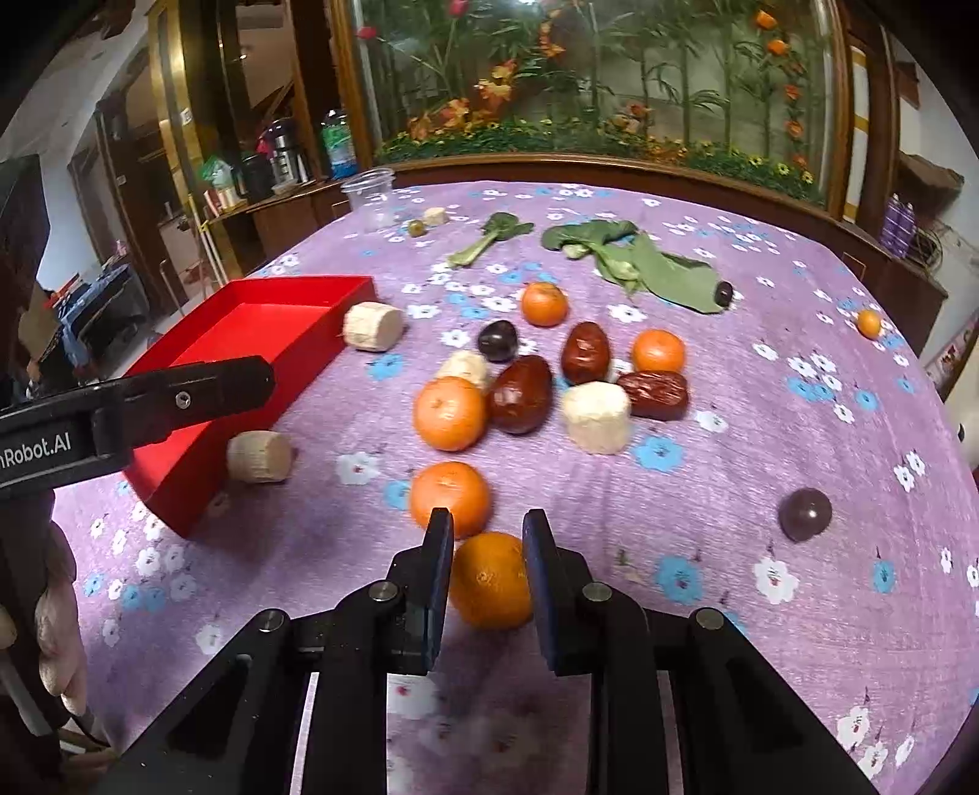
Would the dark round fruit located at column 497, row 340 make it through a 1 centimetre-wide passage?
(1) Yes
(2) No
2
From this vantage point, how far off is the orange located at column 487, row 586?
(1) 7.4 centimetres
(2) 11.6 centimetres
2
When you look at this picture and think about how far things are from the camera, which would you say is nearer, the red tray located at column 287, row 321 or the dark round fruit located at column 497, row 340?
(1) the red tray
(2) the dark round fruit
2
